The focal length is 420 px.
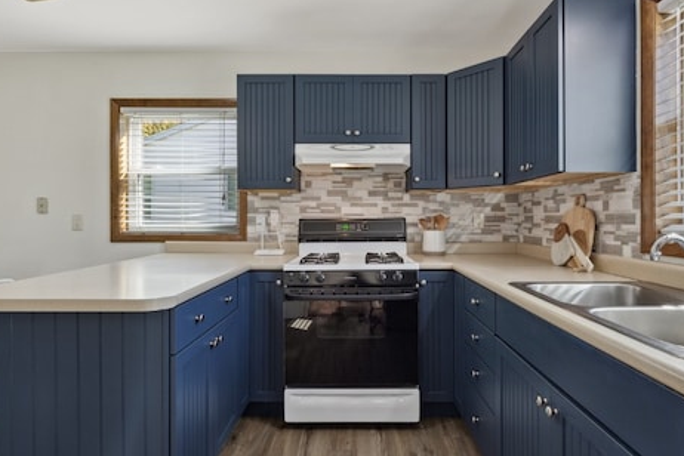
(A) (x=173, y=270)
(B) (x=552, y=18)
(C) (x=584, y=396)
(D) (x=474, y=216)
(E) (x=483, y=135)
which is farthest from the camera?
(D) (x=474, y=216)

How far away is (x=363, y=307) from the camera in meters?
2.34

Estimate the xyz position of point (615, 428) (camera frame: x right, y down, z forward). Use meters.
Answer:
(0.60, 0.44, 0.90)

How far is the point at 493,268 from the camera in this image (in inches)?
86.7

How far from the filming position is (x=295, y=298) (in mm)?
2363

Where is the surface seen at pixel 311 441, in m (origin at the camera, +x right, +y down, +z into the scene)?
(-0.16, 1.13, 2.23)

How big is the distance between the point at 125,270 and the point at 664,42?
8.62ft

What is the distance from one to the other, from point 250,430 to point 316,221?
4.43 feet

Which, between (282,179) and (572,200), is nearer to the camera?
(572,200)

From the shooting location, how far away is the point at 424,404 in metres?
2.49

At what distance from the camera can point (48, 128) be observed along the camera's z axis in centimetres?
323

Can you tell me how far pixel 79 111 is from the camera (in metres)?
3.21

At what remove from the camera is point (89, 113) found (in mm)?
3203

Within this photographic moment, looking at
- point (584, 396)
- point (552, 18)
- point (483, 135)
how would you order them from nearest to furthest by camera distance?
point (584, 396) → point (552, 18) → point (483, 135)

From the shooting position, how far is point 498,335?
1705 millimetres

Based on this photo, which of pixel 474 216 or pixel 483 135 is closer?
pixel 483 135

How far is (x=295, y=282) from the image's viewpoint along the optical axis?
7.80ft

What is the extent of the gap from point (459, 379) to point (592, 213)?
1138 millimetres

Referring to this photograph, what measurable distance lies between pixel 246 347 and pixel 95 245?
1.60 m

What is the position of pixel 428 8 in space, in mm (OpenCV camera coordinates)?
(515, -1295, 2447)

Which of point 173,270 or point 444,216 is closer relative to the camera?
point 173,270

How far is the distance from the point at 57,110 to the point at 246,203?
1.59 metres

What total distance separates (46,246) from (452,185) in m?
3.01
